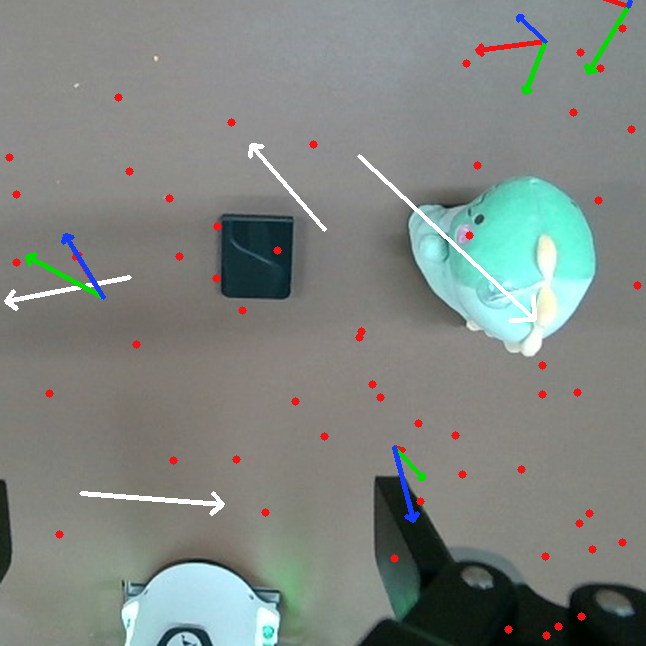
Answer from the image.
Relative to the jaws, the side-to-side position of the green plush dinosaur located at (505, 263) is 20.8 cm to the right.
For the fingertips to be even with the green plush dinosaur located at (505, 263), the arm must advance 28.0 cm.
